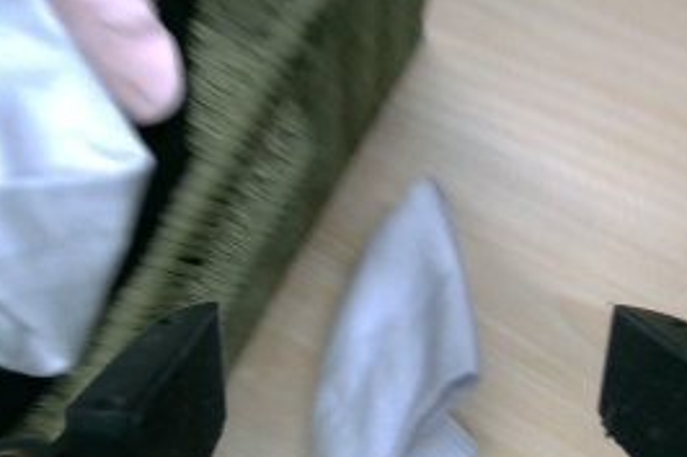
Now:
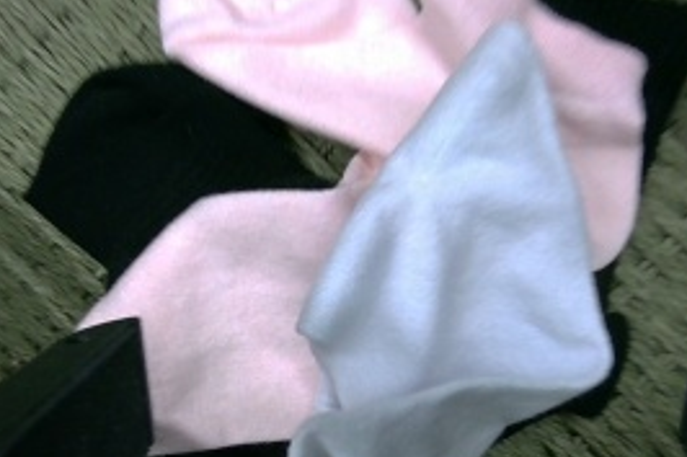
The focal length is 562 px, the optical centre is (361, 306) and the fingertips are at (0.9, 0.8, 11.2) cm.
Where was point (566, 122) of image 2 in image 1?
[108, 27]
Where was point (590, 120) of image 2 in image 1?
[125, 23]
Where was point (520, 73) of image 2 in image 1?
out of view
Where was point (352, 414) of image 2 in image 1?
out of view
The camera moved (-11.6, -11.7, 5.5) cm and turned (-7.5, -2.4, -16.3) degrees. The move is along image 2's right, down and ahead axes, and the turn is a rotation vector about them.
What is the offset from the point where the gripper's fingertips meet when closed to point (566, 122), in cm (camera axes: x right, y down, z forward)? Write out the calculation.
Match in image 1: (108, 27)
Lens distortion: small
Corrected for the turn = (108, 27) rotated by (7.5, 2.4, 16.3) degrees = (220, -129)
Shift in x = 220 - 566 = -346 px
Pixels from centre = 220 - 361 = -141 px
Depth = (focal length × move right - pixels from centre × move ahead) / shift = (562 × (-11.6) - (-141) × 5.5) / (-346) = (-6519.2 - (-775.5)) / (-346) = -5743.7 / (-346) = 16.6 cm
Right of the camera = (x - centre x) × depth / focal length = (566 - 361) × 16.6 / 562 = 6.1 cm
Down from the camera = (y - centre y) × depth / focal length = (122 - 306) × 16.6 / 562 = -5.4 cm
From the fingertips = (right, down, depth) - fingertips = (6.1, -5.4, 16.6) - (0.9, 0.8, 11.2) = (5.2, -6.2, 5.4) cm
Between the fingers? no
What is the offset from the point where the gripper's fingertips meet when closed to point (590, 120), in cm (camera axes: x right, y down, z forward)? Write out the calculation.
Match in image 1: (125, 23)
Lens distortion: small
Corrected for the turn = (125, 23) rotated by (7.5, 2.4, 16.3) degrees = (238, -128)
Shift in x = 238 - 590 = -352 px
Pixels from centre = 238 - 361 = -123 px
Depth = (focal length × move right - pixels from centre × move ahead) / shift = (562 × (-11.6) - (-123) × 5.5) / (-352) = (-6519.2 - (-676.5)) / (-352) = -5842.7 / (-352) = 16.6 cm
Right of the camera = (x - centre x) × depth / focal length = (590 - 361) × 16.6 / 562 = 6.8 cm
Down from the camera = (y - centre y) × depth / focal length = (120 - 306) × 16.6 / 562 = -5.5 cm
From the fingertips = (right, down, depth) - fingertips = (6.8, -5.5, 16.6) - (0.9, 0.8, 11.2) = (5.9, -6.3, 5.4) cm
Between the fingers? no
